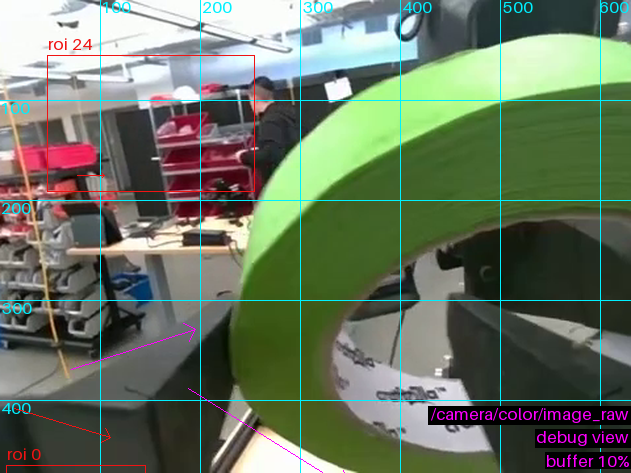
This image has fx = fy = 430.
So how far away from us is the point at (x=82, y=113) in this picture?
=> In camera coordinates, the point at (x=82, y=113) has a depth of 523.0 cm.
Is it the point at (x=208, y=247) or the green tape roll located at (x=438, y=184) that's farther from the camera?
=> Out of the point at (x=208, y=247) and the green tape roll located at (x=438, y=184), the one further from the camera is the point at (x=208, y=247).
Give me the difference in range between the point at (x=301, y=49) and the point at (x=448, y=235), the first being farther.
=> The range offset of the point at (x=301, y=49) beyond the point at (x=448, y=235) is 537.4 cm.
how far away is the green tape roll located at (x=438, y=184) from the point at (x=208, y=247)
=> The real-world distance between the point at (x=208, y=247) and the green tape roll located at (x=438, y=184) is approximately 234.9 cm.
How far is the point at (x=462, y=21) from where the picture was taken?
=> The camera depth at the point at (x=462, y=21) is 16.5 cm.
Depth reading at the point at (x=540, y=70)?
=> The camera is separated from the point at (x=540, y=70) by 6.3 cm.
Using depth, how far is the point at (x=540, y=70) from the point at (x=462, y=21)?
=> The real-world distance between the point at (x=540, y=70) and the point at (x=462, y=21) is approximately 12.0 cm.
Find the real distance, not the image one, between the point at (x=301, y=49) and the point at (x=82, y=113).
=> Going straight from the point at (x=301, y=49) to the point at (x=82, y=113) covers 286.8 cm.
